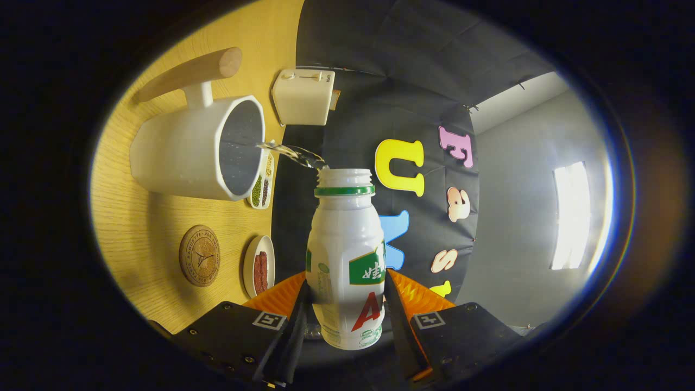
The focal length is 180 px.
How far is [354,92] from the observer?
0.88m

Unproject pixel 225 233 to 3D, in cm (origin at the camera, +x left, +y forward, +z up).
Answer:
(20.0, 22.4, -5.7)

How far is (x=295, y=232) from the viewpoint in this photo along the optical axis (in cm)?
73.8

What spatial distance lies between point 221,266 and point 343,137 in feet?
2.69

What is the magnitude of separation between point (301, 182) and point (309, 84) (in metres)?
0.49

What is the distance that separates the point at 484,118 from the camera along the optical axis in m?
1.29

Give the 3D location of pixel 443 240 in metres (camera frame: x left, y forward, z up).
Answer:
(-0.550, 0.963, -0.265)

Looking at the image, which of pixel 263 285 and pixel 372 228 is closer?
pixel 372 228

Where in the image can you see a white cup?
[178, 154]

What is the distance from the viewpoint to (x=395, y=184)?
0.89m

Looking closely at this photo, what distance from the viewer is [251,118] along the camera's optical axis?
10.2 centimetres

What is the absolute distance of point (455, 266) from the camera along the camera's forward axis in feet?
3.27

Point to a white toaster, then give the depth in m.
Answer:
(302,97), 0.372 m

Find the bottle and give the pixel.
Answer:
(346, 255)

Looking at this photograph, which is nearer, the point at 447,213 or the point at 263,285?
the point at 263,285

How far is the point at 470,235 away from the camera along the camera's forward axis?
1044 millimetres

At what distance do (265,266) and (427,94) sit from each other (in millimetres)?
1517

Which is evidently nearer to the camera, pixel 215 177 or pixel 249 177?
pixel 215 177

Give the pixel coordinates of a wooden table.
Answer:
[140, 239]

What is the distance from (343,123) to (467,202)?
0.98m

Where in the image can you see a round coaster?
(199, 255)

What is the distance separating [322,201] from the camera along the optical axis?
0.351 ft
